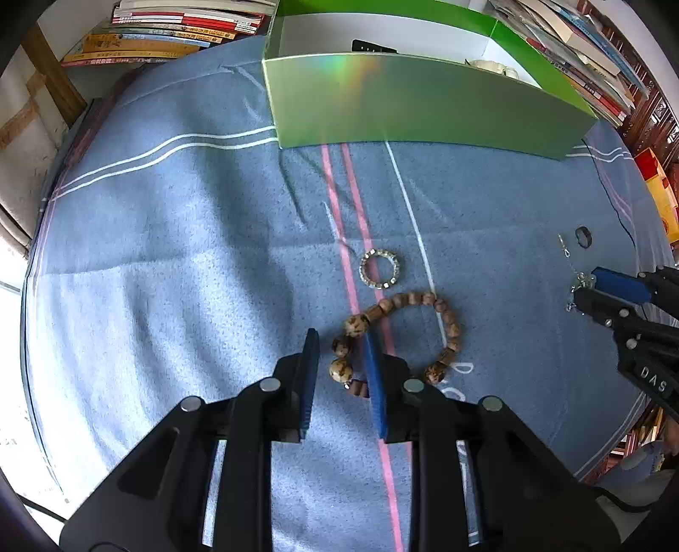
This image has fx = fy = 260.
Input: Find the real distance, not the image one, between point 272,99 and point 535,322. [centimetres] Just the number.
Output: 21.5
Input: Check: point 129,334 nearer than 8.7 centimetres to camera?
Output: No
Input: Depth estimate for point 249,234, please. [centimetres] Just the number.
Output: 14.6
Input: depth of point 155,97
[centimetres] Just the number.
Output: 19.3
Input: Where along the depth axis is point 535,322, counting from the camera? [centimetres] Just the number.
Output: 13.5
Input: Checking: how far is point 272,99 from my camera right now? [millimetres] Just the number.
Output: 125
